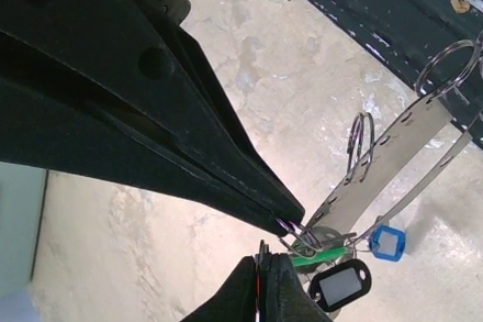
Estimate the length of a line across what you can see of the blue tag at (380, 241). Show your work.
Actual span: about 2.5 cm
Edge pixels: (368, 239), (404, 246)
Apparent span = sqrt((404 - 368)^2 + (246 - 239)^2) = 37 px
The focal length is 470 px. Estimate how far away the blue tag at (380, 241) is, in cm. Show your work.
Distance = focal length * actual span / apparent span = 470 * 2.5 / 37 = 31.8 cm
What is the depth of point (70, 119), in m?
0.105
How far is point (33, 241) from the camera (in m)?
0.729
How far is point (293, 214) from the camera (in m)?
0.157
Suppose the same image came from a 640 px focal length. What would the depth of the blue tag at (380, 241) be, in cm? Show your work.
Distance = focal length * actual span / apparent span = 640 * 2.5 / 37 = 43.2 cm
